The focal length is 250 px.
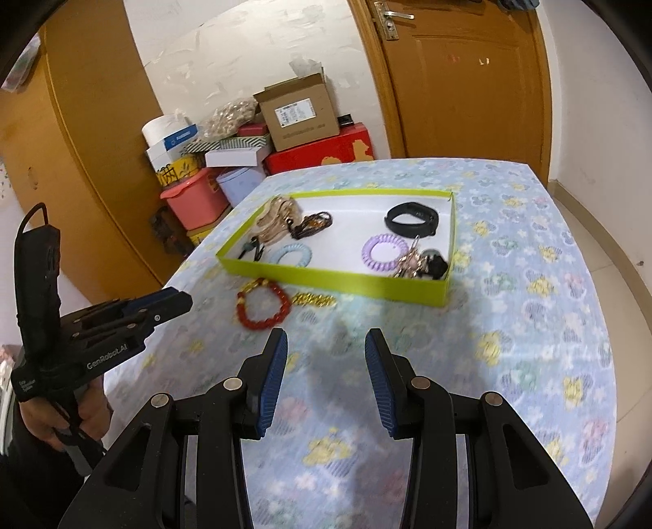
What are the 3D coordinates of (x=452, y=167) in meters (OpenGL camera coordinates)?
(0.229, 0.187, -0.374)

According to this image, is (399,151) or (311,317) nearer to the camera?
(311,317)

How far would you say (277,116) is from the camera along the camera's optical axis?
75.4cm

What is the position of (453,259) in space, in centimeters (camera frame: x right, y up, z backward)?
(13.4, 1.4, -23.4)

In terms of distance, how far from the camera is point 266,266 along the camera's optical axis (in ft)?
0.876

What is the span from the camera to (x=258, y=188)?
0.544m

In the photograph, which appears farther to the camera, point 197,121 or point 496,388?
point 197,121

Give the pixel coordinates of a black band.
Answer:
[412, 220]

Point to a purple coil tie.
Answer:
(384, 251)

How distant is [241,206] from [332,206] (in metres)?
0.232

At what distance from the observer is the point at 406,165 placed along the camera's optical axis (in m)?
0.421

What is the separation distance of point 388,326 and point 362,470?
119 millimetres

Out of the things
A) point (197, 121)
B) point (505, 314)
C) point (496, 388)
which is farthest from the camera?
point (197, 121)

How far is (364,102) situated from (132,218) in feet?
3.286

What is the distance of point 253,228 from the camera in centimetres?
33.2

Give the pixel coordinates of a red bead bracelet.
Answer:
(263, 311)

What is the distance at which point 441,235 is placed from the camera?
0.855 feet

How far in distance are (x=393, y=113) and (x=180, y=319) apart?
1005mm

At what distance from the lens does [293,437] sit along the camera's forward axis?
15.6 cm

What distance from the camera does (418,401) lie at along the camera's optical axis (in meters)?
0.070

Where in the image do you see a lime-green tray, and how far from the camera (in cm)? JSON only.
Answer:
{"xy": [330, 281], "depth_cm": 23.9}
